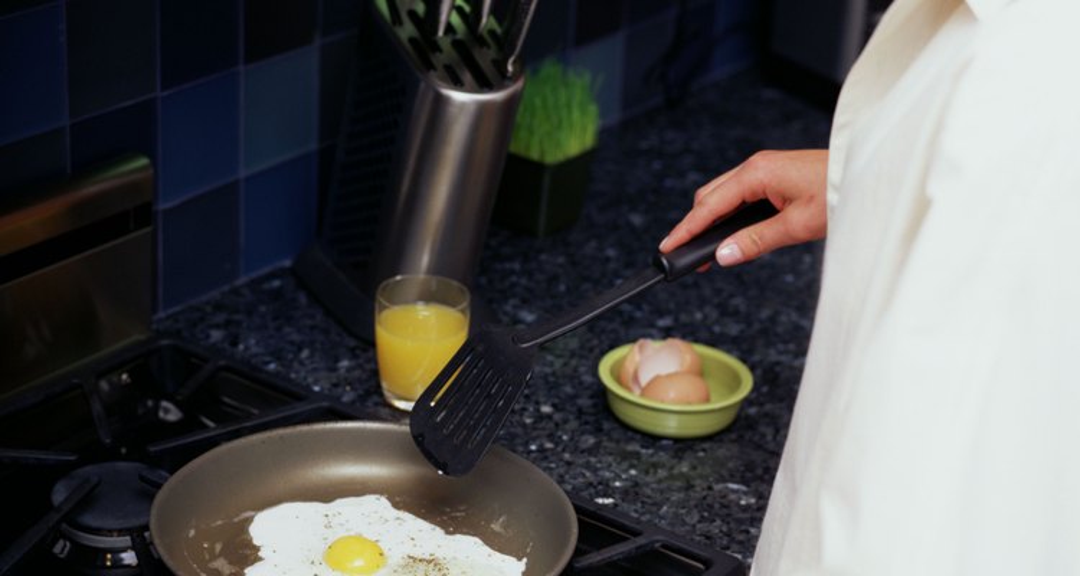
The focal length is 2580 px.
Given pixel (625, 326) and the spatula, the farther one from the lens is pixel (625, 326).
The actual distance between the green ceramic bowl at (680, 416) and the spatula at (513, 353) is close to 21 centimetres.
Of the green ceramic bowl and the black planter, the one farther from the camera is the black planter.
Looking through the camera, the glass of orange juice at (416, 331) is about 198 centimetres away.
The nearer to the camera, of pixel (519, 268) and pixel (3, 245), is pixel (3, 245).
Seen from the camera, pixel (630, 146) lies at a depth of 254 centimetres.
